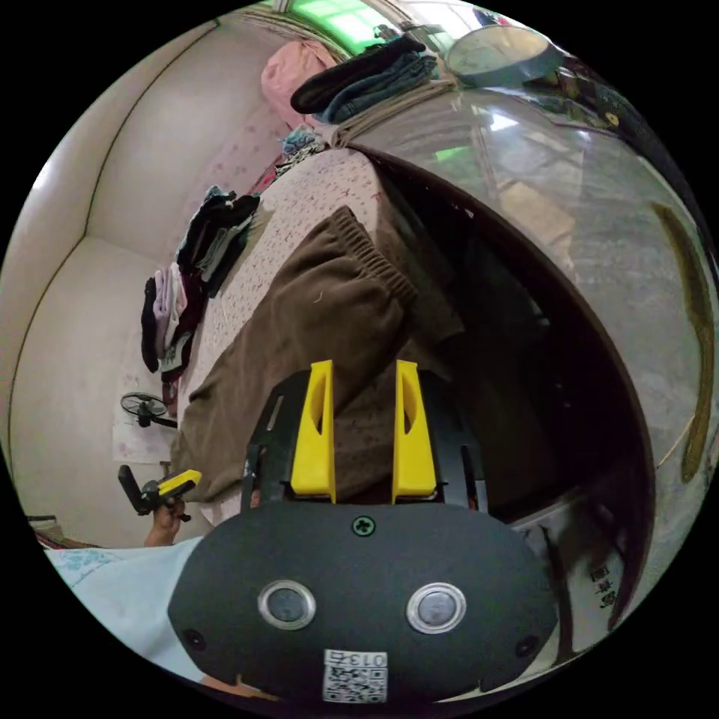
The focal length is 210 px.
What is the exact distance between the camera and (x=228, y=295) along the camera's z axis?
530mm

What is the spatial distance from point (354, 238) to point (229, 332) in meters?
0.406

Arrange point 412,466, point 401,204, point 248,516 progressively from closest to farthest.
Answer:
point 248,516 → point 412,466 → point 401,204

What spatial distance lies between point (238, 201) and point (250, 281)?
46.6 centimetres

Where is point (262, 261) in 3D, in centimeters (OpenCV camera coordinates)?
(-22.3, -23.5, 41.4)

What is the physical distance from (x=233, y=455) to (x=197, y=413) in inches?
8.75

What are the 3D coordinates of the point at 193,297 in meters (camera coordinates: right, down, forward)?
(-0.696, -0.282, 0.687)

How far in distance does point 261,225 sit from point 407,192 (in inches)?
20.30

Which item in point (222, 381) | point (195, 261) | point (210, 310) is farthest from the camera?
point (210, 310)

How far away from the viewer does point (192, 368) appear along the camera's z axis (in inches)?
26.55

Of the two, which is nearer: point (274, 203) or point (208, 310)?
point (274, 203)

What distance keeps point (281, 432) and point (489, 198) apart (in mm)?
220

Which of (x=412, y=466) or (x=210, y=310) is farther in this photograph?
(x=210, y=310)

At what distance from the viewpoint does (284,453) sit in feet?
0.226

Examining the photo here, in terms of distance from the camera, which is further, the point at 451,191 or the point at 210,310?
the point at 210,310

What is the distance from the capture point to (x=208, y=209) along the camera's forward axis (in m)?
0.408

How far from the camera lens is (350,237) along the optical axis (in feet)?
0.601

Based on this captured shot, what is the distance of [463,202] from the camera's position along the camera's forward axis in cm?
15.6

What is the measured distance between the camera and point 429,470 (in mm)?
64

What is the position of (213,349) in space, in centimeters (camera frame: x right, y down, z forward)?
(-41.3, -4.6, 50.7)

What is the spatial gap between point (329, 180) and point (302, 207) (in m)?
0.084

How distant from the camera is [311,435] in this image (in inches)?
2.97

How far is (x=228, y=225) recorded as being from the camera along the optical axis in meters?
0.496
